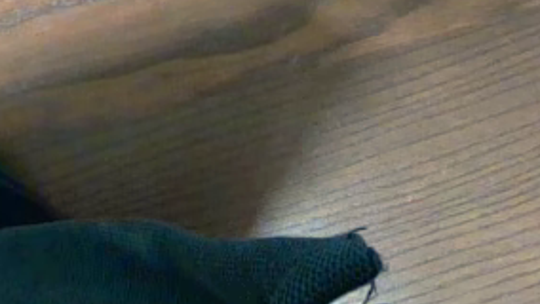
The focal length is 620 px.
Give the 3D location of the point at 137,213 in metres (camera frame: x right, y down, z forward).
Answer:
(-0.049, 0.023, 0.232)

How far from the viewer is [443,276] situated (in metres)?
0.228

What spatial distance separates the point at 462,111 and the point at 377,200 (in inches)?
1.78

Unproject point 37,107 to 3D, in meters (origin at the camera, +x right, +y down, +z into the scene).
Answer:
(-0.087, -0.017, 0.230)

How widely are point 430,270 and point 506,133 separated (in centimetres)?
5.8

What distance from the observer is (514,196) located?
225mm

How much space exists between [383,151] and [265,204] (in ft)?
0.156

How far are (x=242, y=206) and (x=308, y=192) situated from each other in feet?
0.082

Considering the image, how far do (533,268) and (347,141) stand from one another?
3.28 inches

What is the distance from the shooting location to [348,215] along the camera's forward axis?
228 mm

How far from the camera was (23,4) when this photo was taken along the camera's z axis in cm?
22.8

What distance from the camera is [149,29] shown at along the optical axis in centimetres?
22.7

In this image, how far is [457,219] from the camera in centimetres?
22.7

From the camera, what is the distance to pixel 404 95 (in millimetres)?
224

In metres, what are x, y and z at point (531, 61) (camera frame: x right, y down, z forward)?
(0.095, -0.033, 0.222)

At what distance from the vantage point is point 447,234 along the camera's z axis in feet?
0.745

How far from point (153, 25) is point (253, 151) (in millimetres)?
59

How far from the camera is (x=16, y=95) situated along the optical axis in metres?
0.231
